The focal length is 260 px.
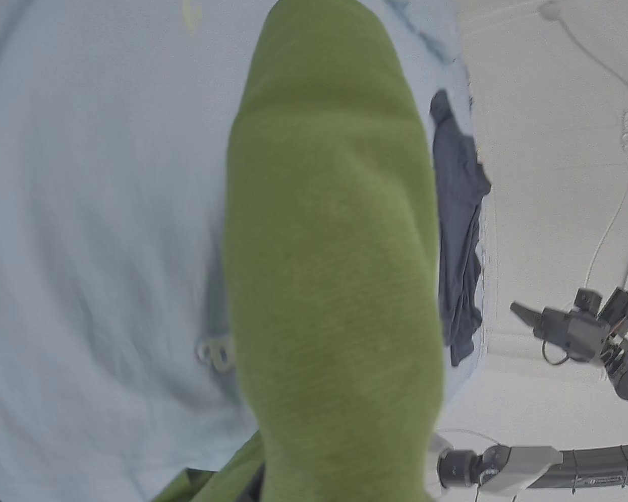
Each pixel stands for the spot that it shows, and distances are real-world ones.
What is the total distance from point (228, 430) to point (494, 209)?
958mm

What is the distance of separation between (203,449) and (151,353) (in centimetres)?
9.2

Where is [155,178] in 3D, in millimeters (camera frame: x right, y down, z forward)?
(-110, -52, 165)

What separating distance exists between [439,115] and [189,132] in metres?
0.54

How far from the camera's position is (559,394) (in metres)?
0.55

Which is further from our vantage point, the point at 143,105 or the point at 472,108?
the point at 472,108

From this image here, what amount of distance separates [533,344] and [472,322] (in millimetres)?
345

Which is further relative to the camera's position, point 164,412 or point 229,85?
point 229,85

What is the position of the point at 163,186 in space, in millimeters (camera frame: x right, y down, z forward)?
(-105, -46, 168)

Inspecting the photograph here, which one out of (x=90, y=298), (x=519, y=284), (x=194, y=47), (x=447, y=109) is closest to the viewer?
(x=90, y=298)

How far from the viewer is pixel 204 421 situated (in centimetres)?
17.2

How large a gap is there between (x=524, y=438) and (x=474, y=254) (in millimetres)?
713

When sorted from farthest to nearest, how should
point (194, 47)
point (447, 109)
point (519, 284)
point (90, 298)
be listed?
point (519, 284) > point (447, 109) > point (194, 47) > point (90, 298)

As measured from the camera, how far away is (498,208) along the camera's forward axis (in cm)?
76.6

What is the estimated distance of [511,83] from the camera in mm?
719

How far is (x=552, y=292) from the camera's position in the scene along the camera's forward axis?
617mm

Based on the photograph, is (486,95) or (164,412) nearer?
(164,412)

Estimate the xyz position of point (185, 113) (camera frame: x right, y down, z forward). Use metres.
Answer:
(-0.098, -0.106, 0.179)

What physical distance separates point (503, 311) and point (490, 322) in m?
0.06

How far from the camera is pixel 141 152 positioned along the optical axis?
0.16m

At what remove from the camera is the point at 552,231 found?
0.63m

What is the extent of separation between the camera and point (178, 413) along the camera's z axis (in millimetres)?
160

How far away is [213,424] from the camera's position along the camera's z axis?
0.578 ft
